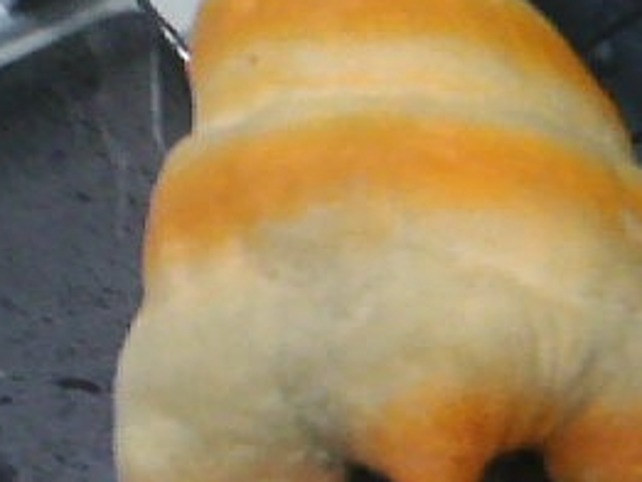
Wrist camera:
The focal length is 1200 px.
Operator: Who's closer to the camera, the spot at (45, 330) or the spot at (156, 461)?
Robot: spot at (156, 461)
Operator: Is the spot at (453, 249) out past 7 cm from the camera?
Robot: Yep
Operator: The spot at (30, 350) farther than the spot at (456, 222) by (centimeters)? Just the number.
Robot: 16.8
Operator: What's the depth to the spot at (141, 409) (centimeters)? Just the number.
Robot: 11.1
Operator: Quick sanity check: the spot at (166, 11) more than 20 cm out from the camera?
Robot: Yep
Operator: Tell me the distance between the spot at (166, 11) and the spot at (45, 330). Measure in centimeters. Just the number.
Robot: 8.1
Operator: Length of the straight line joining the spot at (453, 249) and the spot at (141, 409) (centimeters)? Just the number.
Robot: 3.2
